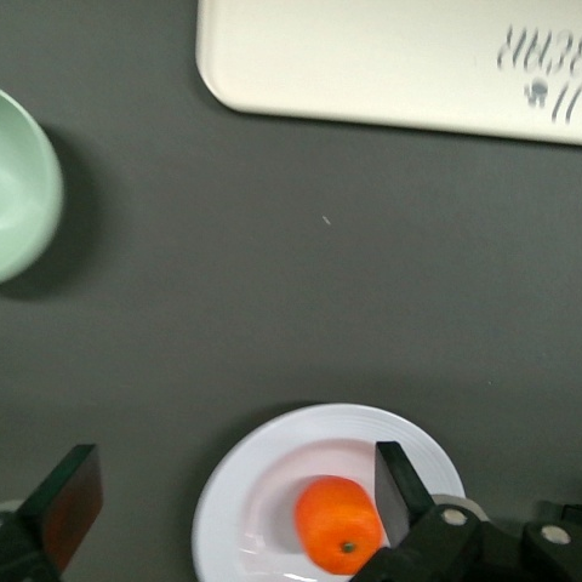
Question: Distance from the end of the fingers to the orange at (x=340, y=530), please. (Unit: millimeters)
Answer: 218

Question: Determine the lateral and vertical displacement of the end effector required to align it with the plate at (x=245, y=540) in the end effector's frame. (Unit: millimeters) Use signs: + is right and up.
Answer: (-9, -155)

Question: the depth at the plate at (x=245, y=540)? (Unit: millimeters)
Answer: 382

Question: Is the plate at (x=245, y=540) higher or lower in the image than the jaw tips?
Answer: lower

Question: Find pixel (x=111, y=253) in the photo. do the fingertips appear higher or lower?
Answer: lower

